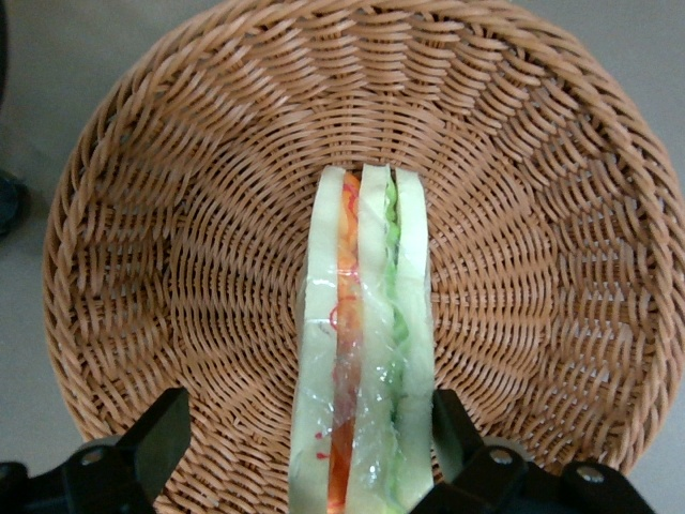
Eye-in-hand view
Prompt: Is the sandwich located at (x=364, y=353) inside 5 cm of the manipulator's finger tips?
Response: yes

